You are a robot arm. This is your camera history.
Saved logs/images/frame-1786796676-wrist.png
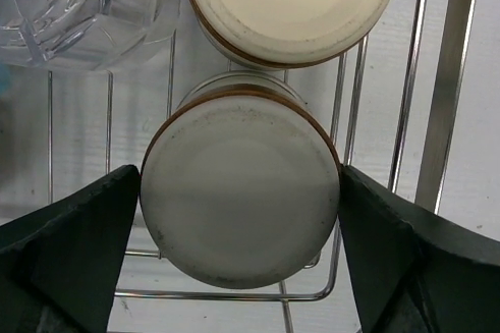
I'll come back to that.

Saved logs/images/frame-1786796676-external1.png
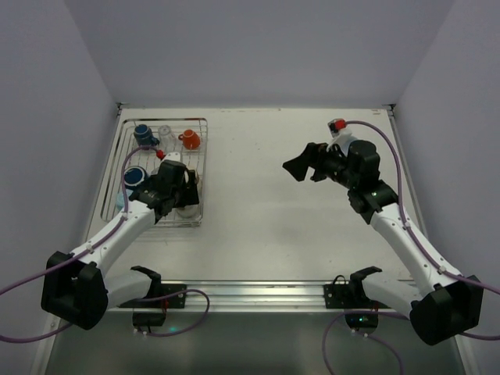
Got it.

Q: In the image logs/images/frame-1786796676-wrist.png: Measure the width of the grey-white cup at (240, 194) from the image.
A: Best guess: 0.066 m.
